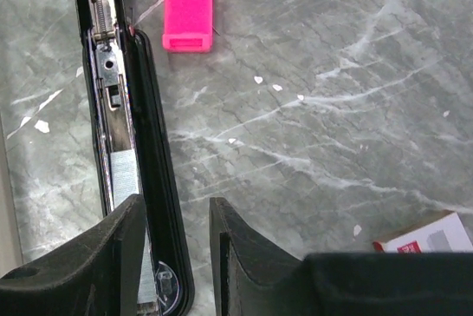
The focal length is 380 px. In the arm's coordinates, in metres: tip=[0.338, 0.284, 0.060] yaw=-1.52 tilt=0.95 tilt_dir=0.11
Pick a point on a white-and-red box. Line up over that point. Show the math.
White-and-red box: at (437, 235)
Going straight down, the gripper lands at: (189, 201)
Offset right in the picture ≈ 0.119 m
Offset up in the picture ≈ -0.016 m
Picture right, in the arm's axes = (cos(yaw), sin(yaw)) = (cos(-1.52), sin(-1.52)) = (0.051, -0.999)
Picture up, in the arm's axes = (-sin(yaw), cos(yaw)) = (0.999, 0.051)
Move = offset right * picture right + offset up * picture up = 0.119 * (0.051, -0.999) + (-0.016) * (0.999, 0.051) = (-0.010, -0.120) m
Goal = tip + move = (0.338, 0.284) + (-0.010, -0.120) = (0.328, 0.164) m
Distance to move = sqrt((-0.010)^2 + (-0.120)^2) = 0.120 m
Lined up already (within 0.02 m)? 0.120 >= 0.02, so no
